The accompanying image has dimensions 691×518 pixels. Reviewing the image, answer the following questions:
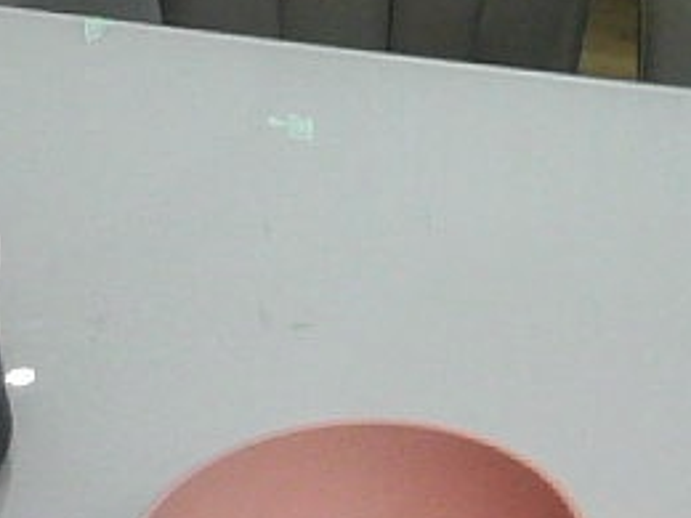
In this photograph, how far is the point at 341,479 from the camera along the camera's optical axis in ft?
1.43

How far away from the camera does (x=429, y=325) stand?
0.61m

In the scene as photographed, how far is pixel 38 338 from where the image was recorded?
61.0 centimetres

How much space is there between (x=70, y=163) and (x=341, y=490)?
41.6 centimetres

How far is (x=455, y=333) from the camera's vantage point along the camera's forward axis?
2.001ft

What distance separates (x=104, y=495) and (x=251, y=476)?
0.326 feet

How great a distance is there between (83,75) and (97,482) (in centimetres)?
48.6

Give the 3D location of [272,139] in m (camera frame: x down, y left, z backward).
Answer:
(-0.074, 0.045, -0.830)

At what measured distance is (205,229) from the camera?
0.71 meters

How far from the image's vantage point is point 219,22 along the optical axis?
1453 millimetres

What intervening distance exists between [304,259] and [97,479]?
0.20 metres

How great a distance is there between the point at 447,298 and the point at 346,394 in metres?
0.10

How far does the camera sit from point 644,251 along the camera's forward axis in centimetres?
68.5

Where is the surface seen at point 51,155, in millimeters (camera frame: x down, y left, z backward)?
(-61, 173, -810)

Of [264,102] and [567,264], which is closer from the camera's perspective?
[567,264]

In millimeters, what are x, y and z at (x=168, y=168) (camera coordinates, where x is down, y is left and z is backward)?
(-53, 103, -791)

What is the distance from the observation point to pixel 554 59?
1308 mm

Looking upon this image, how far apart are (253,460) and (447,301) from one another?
23.1cm

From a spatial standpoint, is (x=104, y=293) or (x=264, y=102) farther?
(x=264, y=102)

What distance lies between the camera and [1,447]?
1.695 ft
